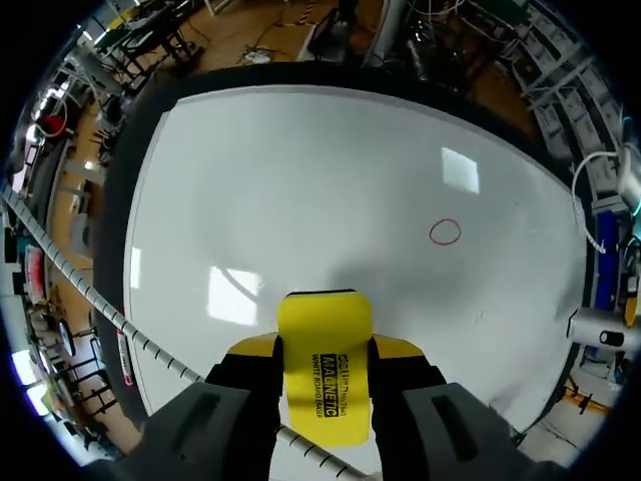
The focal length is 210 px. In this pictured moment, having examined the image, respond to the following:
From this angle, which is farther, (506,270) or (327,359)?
(506,270)

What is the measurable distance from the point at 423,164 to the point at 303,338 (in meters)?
0.200

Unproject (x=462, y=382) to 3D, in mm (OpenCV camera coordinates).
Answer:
(171, 171, 181)

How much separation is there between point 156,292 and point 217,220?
0.120 meters

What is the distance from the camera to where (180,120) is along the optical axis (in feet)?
0.646

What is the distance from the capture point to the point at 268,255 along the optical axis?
0.189 m

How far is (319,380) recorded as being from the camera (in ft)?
0.294

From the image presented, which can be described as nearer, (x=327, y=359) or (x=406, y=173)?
(x=327, y=359)

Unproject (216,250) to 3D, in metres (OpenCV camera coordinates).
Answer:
(-0.107, 0.005, 0.188)

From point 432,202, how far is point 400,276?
0.269 ft

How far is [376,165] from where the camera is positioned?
19.5cm

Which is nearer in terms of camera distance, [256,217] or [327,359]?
[327,359]

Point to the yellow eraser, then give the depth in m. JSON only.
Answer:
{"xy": [325, 347], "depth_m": 0.093}

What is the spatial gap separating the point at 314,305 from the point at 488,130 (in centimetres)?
32.3

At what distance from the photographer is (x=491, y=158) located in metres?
0.198

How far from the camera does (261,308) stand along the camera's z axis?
18.6cm

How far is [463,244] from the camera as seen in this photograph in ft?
0.626

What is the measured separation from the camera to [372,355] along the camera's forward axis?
8.5 centimetres
